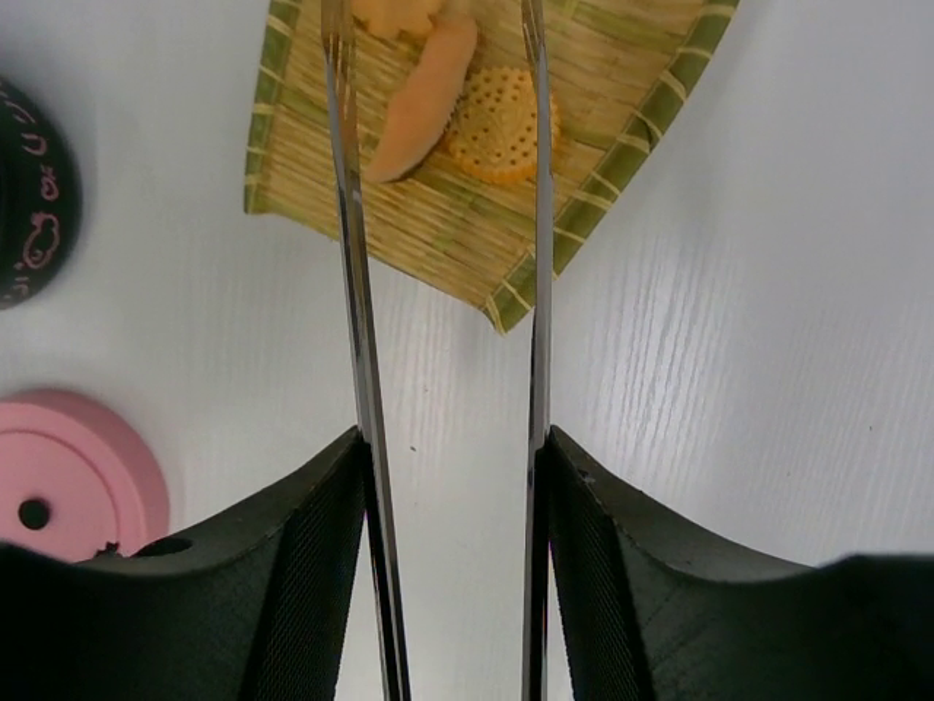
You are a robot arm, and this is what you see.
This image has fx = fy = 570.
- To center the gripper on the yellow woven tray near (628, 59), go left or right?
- right
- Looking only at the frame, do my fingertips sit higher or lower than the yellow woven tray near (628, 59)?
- lower
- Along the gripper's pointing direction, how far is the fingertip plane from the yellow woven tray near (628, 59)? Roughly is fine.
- approx. 0.16 m
